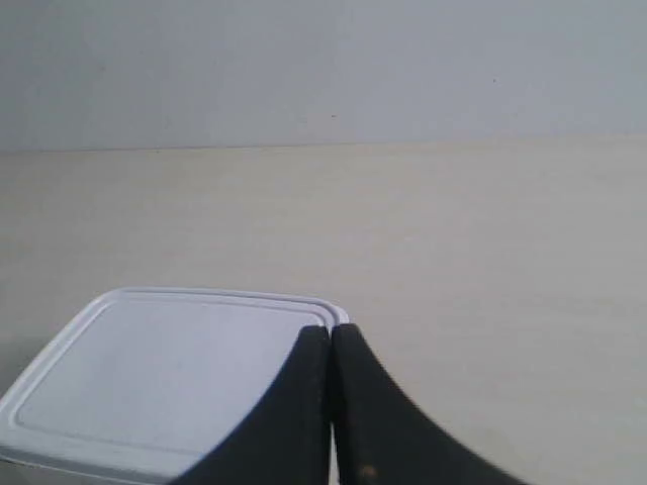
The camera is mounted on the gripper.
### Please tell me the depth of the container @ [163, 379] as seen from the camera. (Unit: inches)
11.2

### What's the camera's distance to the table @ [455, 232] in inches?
19.5

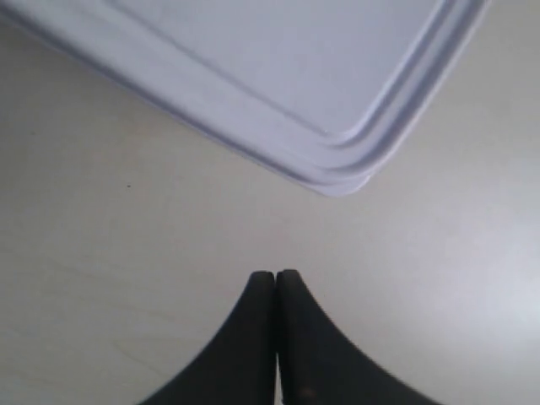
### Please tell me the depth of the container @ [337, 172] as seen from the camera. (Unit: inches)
5.1

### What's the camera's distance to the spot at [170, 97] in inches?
4.4

